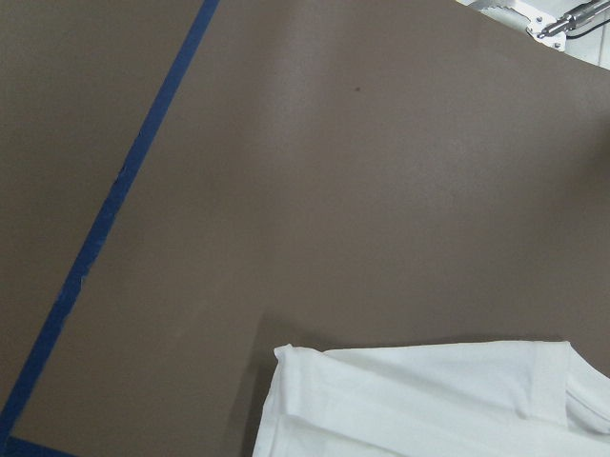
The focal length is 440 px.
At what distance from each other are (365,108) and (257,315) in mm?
167

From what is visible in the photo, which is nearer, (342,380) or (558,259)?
(342,380)

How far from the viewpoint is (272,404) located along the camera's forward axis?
260mm

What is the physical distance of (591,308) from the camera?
326mm

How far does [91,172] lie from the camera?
0.879 feet

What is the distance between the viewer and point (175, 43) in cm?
30.0

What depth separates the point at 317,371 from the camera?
27.0cm

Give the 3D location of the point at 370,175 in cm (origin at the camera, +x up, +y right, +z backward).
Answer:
(3.9, 4.5, -31.0)

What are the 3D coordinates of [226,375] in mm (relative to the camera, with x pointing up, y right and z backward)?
(-84, -46, -259)

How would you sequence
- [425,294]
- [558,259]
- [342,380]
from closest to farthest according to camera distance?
[342,380]
[425,294]
[558,259]

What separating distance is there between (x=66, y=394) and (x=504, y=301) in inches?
11.06

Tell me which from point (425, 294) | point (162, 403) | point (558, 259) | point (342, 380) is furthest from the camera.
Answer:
point (558, 259)

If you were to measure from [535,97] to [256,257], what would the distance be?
0.864ft

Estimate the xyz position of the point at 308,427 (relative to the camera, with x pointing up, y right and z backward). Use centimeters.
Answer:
(-11.6, 0.2, -26.2)

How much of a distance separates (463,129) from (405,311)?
148mm

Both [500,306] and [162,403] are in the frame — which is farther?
[500,306]

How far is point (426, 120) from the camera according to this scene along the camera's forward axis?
0.331 metres

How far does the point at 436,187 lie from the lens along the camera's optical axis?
32.0 cm

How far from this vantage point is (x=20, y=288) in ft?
0.804

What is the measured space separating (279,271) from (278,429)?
93mm

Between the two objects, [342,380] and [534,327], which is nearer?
[342,380]

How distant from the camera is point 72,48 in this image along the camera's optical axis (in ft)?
0.928

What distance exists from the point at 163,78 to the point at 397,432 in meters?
0.271
